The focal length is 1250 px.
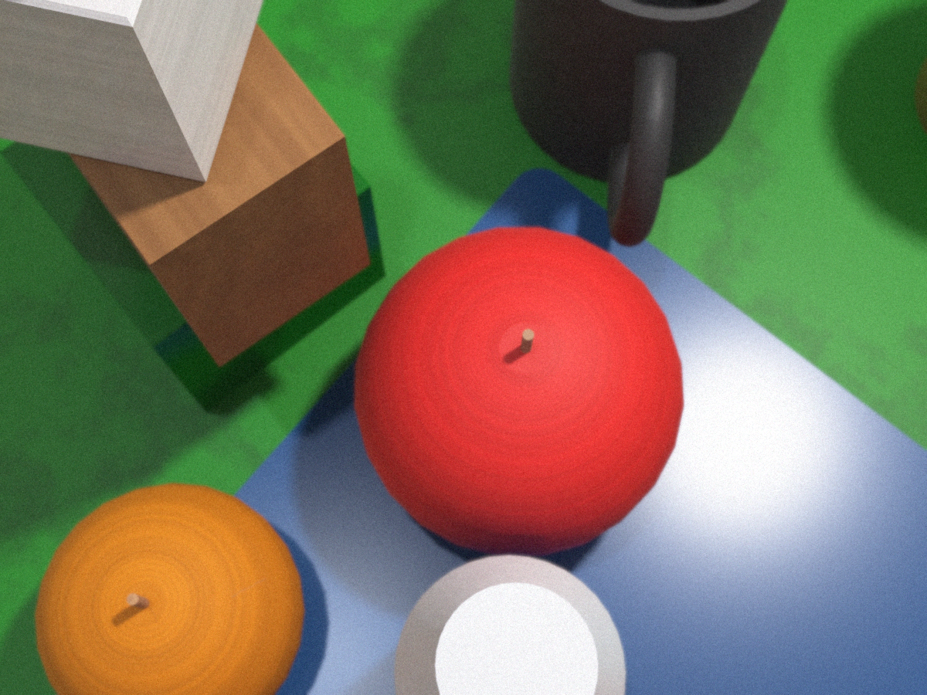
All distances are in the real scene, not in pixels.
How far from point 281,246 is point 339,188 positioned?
0.058ft

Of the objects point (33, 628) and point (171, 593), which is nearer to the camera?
point (171, 593)

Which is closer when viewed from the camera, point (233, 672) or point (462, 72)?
point (233, 672)

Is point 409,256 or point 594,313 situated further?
point 409,256

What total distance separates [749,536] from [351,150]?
0.16 metres

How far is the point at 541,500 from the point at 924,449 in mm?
131

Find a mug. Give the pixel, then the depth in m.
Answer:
[594,89], 0.325 m

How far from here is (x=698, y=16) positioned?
28.6 cm

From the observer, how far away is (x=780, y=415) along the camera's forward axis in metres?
0.35

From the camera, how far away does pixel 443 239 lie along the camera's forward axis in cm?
36.9

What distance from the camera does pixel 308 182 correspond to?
9.41 inches

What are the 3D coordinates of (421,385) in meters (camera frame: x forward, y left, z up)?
(0.284, 0.010, -0.009)

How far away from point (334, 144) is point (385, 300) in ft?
0.26

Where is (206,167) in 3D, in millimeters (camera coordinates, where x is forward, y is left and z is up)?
(227, 47, 33)

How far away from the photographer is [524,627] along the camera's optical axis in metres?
0.23

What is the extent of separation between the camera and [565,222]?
14.58 inches

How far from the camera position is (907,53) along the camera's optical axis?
38.7cm

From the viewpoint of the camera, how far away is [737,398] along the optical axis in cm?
35.5
